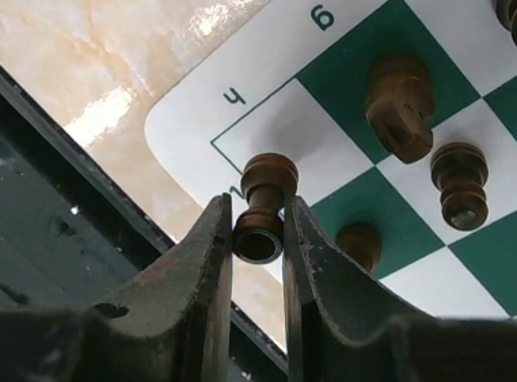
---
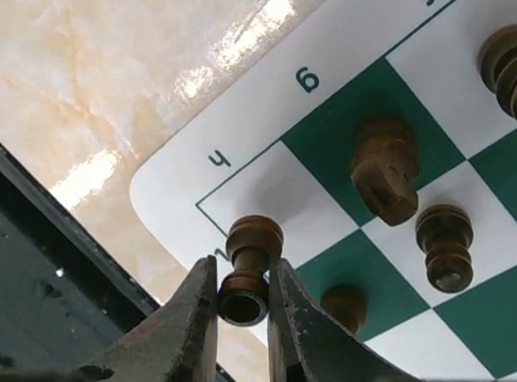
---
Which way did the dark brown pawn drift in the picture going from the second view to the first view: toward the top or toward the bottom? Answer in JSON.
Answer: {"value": "toward the top"}
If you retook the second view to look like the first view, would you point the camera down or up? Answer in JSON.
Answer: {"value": "down"}
